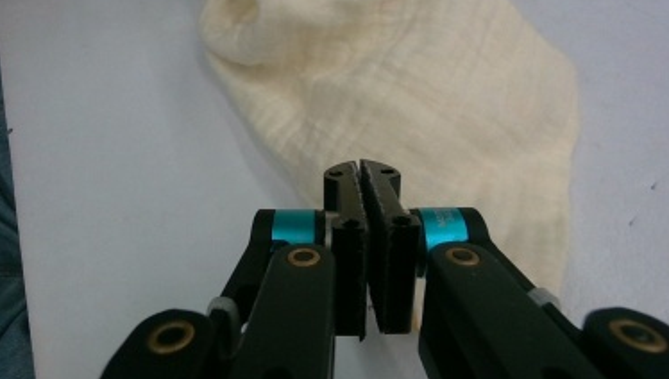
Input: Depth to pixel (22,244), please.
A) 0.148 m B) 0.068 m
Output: A
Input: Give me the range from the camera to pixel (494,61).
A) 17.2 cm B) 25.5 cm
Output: A
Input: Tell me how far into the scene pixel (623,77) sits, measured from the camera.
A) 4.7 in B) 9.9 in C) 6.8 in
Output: C
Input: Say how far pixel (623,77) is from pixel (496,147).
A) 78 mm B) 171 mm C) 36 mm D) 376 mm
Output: A
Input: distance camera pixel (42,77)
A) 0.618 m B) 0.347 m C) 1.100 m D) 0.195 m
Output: D
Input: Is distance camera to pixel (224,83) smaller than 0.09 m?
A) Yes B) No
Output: B
